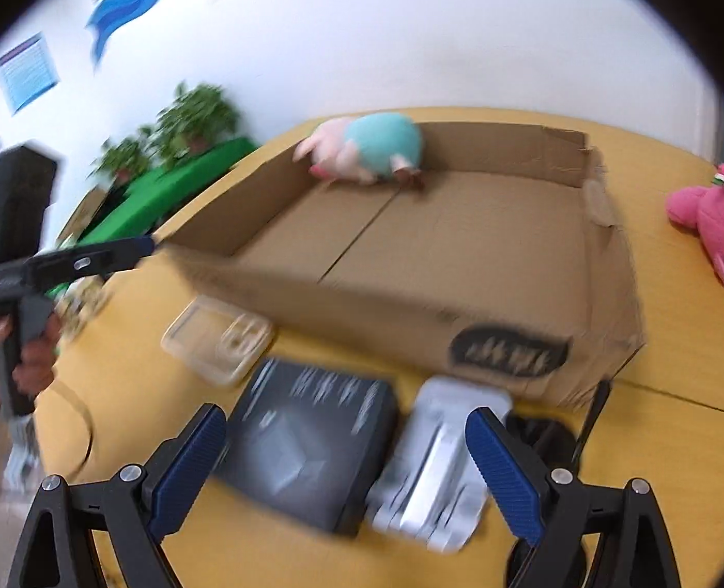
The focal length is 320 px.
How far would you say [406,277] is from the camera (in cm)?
30.0

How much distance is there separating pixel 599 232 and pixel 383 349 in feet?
0.729

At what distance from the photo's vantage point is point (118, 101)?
1.316 meters

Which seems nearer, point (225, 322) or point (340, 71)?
point (225, 322)

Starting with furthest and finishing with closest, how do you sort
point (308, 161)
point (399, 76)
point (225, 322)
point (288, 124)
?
point (288, 124) > point (399, 76) > point (308, 161) > point (225, 322)

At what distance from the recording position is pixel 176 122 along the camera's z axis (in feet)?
3.248

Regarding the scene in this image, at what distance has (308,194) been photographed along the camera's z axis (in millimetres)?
495

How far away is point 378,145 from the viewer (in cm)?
38.8

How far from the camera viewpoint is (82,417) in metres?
0.272

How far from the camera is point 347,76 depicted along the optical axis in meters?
0.845

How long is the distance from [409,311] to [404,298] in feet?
0.035

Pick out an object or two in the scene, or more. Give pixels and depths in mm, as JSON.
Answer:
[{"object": "silver folded stand", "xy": [439, 454], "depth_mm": 168}]

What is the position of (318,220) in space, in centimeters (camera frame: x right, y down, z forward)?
(-5.8, -10.0, 41.9)

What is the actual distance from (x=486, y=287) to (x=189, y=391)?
29.9cm

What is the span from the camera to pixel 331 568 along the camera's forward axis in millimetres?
140

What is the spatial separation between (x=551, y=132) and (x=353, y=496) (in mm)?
458

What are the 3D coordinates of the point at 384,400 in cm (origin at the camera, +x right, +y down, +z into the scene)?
(1.4, 6.2, 17.8)

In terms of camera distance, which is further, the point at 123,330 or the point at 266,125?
the point at 266,125
